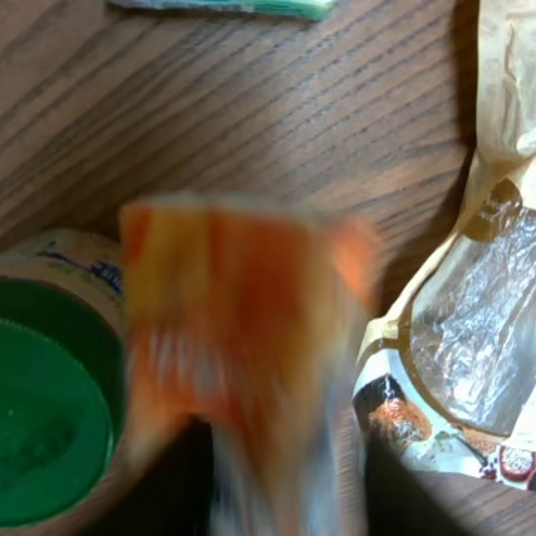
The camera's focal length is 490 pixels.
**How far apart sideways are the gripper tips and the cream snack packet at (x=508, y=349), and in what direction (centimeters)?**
right 9.0

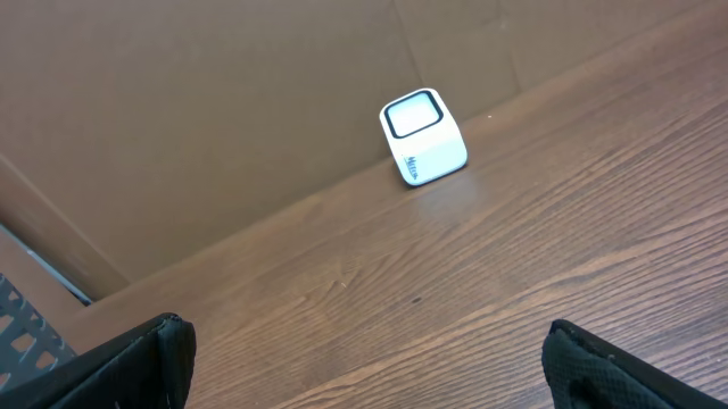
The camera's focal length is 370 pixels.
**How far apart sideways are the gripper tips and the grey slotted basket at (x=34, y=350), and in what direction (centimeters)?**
left 24.2

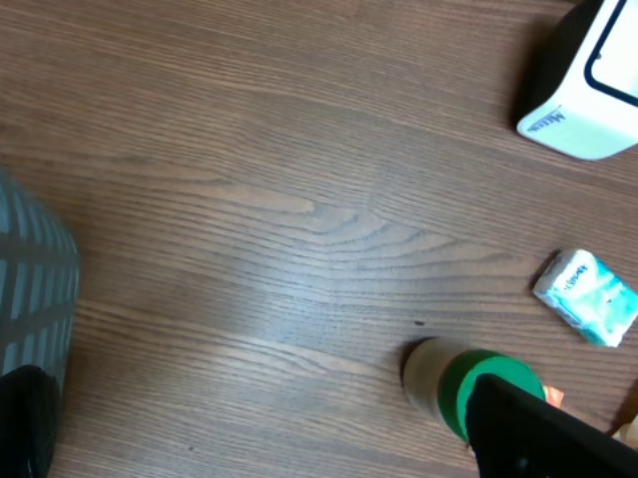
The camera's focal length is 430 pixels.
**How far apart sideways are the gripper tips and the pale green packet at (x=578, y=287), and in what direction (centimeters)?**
right 27.1

